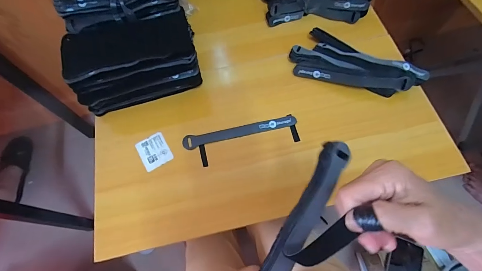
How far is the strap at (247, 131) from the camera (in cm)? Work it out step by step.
Endpoints: (182, 144), (297, 121)
Real span ≈ 20.3 cm
Span in the image = sqrt((297 - 182)^2 + (144 - 121)^2) = 117 px
Focal length ≈ 260 px
Depth = focal length * real span / span in the image = 260 * 20.3 / 117 = 45.1 cm
